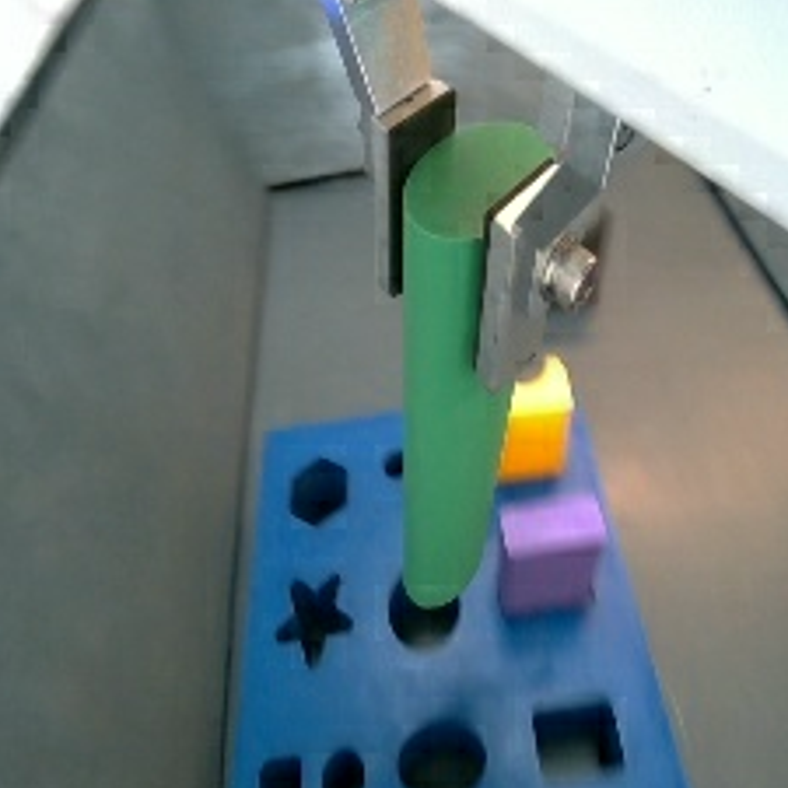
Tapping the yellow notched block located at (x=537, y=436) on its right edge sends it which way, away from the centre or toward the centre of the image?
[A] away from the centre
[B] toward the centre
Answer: B
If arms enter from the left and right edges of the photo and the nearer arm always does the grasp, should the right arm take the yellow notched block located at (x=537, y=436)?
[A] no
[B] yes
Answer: B
